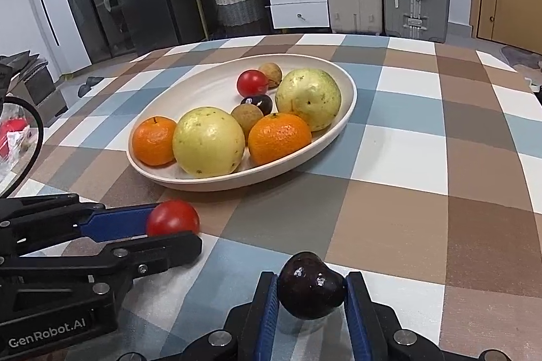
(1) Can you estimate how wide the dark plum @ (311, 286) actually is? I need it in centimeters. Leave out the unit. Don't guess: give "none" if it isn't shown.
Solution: 2.8
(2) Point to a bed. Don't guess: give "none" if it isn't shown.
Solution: none
